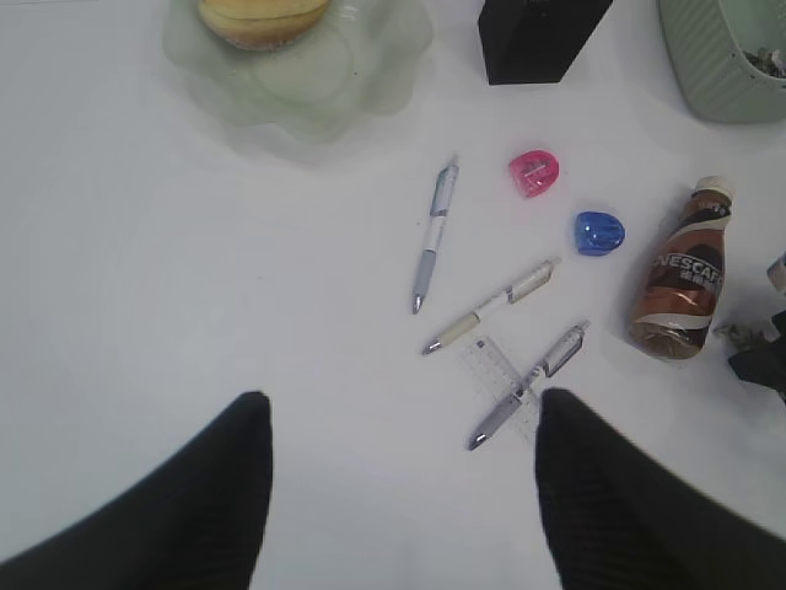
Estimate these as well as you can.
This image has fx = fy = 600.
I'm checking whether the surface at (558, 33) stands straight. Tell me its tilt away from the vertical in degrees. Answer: 1
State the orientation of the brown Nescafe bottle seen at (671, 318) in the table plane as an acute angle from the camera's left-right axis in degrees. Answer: 64
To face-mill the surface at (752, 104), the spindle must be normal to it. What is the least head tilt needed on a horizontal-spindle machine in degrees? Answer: 8
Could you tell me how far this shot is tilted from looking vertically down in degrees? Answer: 16
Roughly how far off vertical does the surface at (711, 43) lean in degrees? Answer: 4
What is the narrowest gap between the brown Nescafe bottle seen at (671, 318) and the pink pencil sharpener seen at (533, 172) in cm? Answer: 10
